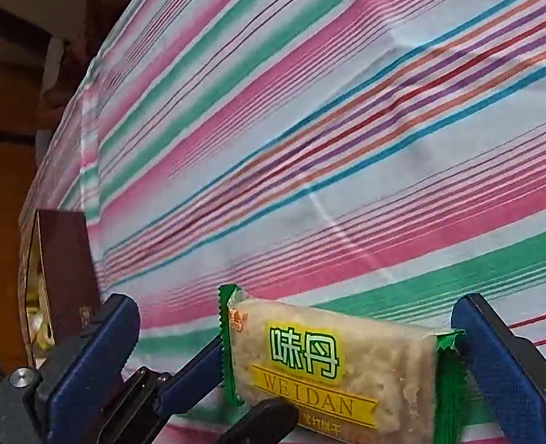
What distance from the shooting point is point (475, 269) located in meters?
0.106

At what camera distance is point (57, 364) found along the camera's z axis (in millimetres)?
74

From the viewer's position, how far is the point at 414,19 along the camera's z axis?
12.0cm

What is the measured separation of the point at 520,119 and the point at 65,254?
37.0 centimetres

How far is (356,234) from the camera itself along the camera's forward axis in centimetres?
13.9

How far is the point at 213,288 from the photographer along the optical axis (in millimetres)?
200

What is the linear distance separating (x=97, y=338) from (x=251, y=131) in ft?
0.417

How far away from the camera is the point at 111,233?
0.304 m

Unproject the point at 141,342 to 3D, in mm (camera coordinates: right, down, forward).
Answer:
(-98, 91, 259)

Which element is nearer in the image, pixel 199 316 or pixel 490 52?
pixel 490 52

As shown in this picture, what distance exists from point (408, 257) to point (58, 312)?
0.974 ft

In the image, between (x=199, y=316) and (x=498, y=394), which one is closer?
(x=498, y=394)

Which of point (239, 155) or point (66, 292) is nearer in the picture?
point (239, 155)

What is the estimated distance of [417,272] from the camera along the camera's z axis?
12.0cm

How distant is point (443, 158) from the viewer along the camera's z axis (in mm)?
115

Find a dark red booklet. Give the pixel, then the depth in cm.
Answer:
(66, 272), 31.9 cm

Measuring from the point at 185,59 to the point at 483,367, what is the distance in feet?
0.793

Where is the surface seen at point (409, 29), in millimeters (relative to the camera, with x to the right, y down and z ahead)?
(51, -72, 122)
